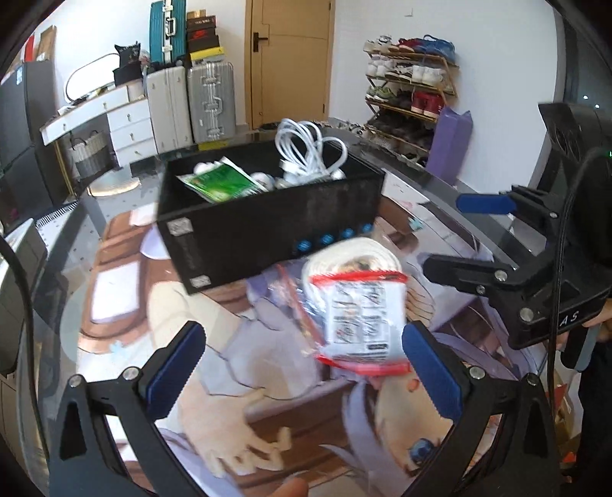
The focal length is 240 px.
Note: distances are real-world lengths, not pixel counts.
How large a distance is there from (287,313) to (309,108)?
8.623 ft

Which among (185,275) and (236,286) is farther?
(236,286)

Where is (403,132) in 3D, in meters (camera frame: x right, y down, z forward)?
(0.685, -0.848, 1.370)

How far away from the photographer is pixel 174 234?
0.130m

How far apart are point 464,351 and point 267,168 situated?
0.262 metres

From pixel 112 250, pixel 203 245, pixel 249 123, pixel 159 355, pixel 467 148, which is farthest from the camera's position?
pixel 249 123

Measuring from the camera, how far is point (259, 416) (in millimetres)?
110

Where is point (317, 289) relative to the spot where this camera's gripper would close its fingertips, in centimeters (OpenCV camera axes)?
(0.9, -1.0, 3.2)

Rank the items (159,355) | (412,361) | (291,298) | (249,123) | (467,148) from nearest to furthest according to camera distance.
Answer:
(159,355) < (412,361) < (291,298) < (467,148) < (249,123)

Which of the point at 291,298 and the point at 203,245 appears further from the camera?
the point at 291,298

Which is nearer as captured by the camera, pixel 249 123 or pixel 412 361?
pixel 412 361

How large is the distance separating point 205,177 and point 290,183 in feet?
0.306

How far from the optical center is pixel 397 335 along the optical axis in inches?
4.83

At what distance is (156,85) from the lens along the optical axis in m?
1.072

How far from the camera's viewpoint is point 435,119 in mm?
1085

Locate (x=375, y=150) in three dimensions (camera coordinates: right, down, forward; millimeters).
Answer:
(158, -233, 473)

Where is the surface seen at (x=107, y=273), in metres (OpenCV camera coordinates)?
(-0.202, 0.019, 0.177)

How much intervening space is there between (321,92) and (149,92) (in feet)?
5.802

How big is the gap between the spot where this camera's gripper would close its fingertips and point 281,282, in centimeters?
5.7

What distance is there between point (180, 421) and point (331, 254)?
16.1 centimetres

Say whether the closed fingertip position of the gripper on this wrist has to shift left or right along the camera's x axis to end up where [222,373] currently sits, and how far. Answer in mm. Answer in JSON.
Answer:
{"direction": "left", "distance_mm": 52}

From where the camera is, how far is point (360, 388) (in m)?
0.125

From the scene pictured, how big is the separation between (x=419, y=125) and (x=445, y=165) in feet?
1.359

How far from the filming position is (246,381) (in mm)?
125

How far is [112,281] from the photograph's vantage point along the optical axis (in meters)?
0.170

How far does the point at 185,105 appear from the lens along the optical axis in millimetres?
1290

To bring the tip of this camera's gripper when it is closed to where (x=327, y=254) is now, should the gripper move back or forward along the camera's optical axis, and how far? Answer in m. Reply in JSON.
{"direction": "forward", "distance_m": 0.052}
